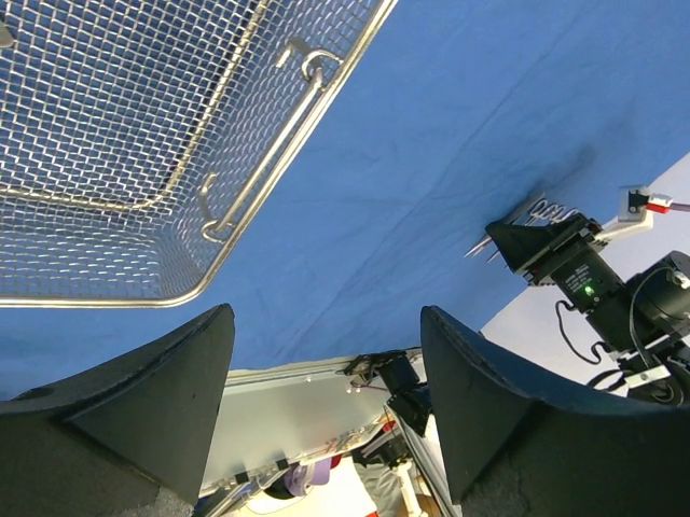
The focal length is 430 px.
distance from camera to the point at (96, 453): 3 inches
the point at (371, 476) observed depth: 73 inches
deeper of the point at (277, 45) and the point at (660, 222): The point at (660, 222)
